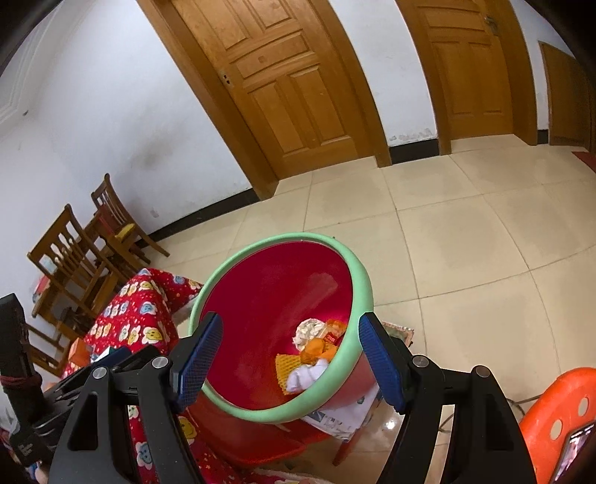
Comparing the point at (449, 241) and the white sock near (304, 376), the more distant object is the point at (449, 241).
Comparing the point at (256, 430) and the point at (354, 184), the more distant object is the point at (354, 184).
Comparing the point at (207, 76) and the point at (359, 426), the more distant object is the point at (207, 76).
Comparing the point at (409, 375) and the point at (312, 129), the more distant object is the point at (312, 129).
